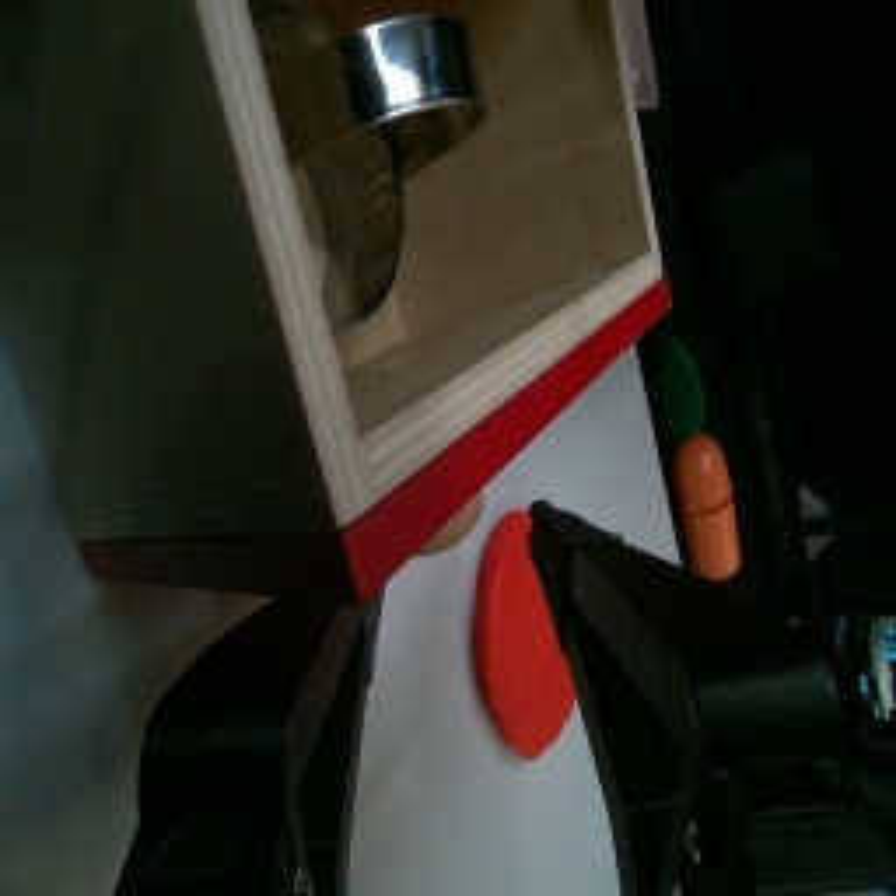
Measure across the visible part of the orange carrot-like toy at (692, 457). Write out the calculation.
Actual size ≈ 2.7 cm
Opposite edges: (674, 460), (719, 453)
Size in pixels = √((719 − 674)² + (460 − 453)²) = 46 px
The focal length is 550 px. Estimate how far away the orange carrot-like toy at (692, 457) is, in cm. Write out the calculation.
Distance = focal length × actual size ÷ size in pixels = 550 × 2.7 ÷ 46 = 32.3 cm
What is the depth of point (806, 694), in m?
0.072
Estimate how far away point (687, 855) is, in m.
0.078
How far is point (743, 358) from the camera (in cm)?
48.9
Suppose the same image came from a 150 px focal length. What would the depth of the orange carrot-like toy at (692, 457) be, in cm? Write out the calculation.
Distance = focal length × actual size ÷ size in pixels = 150 × 2.7 ÷ 46 = 8.8 cm
